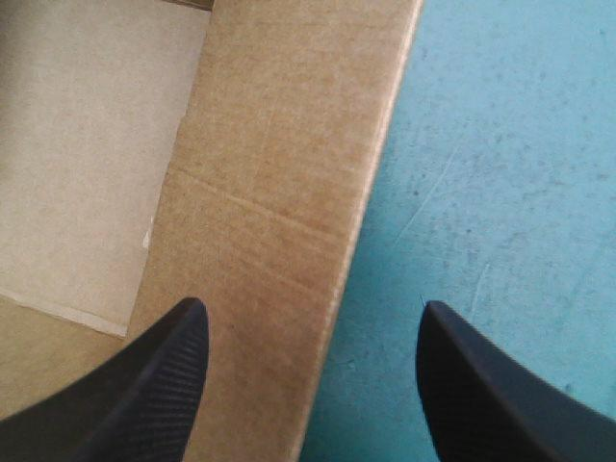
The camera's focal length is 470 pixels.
camera range to the spot at pixel (23, 169) (centimeters) = 26.2
camera range to the spot at pixel (444, 328) (centimeters) = 10.2
camera range to the spot at pixel (337, 438) (centimeters) = 24.1
camera range to the spot at pixel (364, 184) (centimeters) = 12.7
